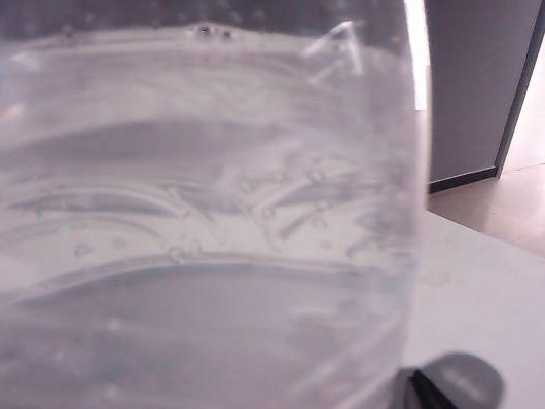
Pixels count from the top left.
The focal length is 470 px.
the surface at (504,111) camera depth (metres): 2.3
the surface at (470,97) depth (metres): 2.1
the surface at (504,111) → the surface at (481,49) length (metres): 0.4
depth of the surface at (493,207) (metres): 2.2
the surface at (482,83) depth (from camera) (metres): 2.1
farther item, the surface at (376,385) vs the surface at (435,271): surface at (435,271)
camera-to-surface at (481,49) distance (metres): 2.0
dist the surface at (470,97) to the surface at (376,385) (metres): 2.1
